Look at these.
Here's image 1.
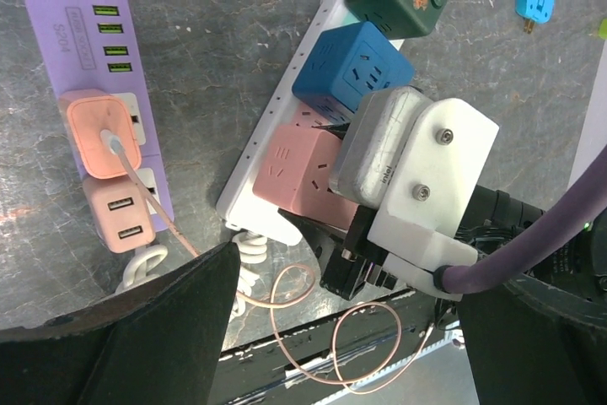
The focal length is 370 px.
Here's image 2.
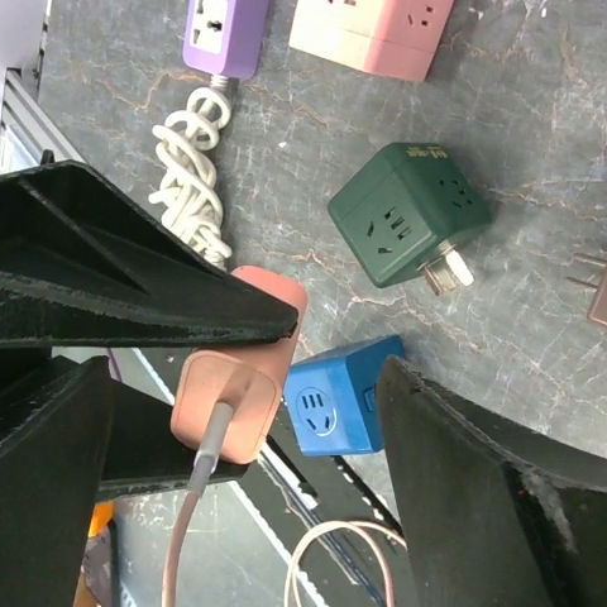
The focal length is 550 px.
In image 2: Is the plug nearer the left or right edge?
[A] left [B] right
[B]
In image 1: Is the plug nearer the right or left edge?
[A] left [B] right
[A]
